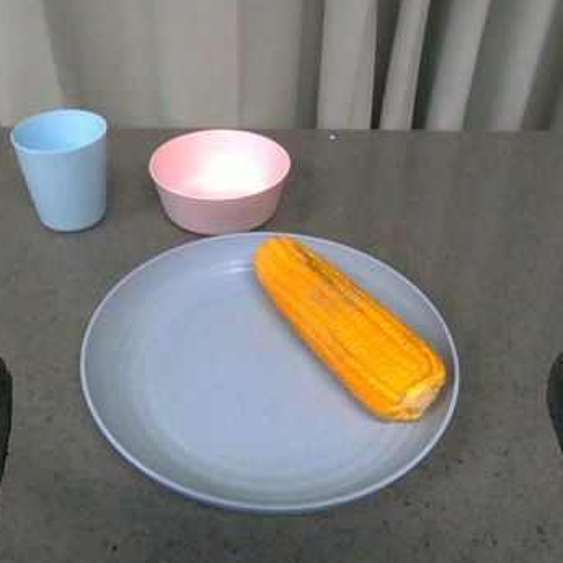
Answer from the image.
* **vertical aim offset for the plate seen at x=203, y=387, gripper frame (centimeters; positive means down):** 21
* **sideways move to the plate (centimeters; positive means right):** -2
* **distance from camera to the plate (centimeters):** 40
